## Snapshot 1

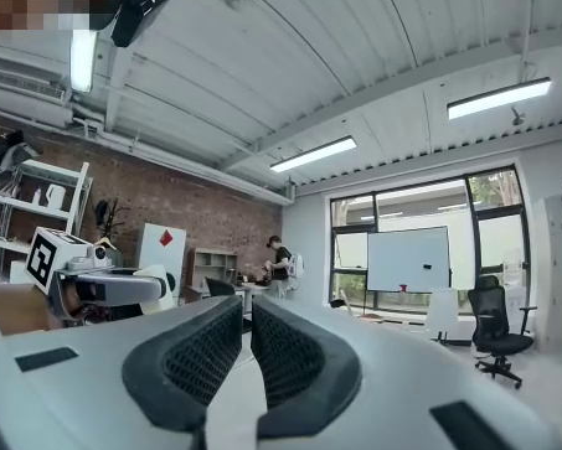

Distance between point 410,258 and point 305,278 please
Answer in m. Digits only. 2.07
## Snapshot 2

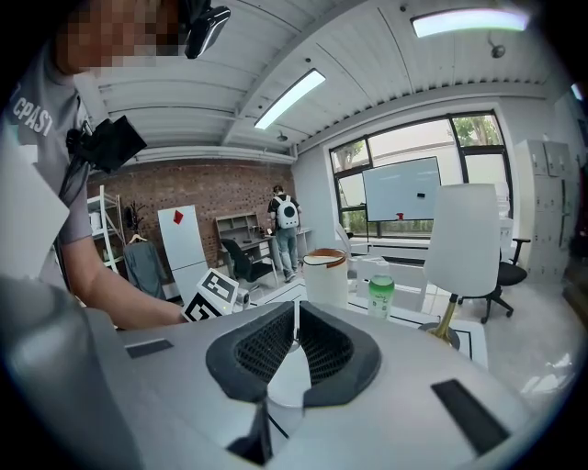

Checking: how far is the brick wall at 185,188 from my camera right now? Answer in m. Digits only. 2.08
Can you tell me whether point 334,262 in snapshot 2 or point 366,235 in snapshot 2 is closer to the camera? point 334,262 in snapshot 2
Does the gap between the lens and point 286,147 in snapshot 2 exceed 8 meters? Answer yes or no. No.
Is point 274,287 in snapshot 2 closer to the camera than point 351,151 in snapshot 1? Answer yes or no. Yes.
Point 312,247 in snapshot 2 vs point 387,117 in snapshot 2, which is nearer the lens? point 387,117 in snapshot 2
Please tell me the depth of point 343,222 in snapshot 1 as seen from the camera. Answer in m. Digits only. 3.99
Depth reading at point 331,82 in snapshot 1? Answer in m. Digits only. 1.55
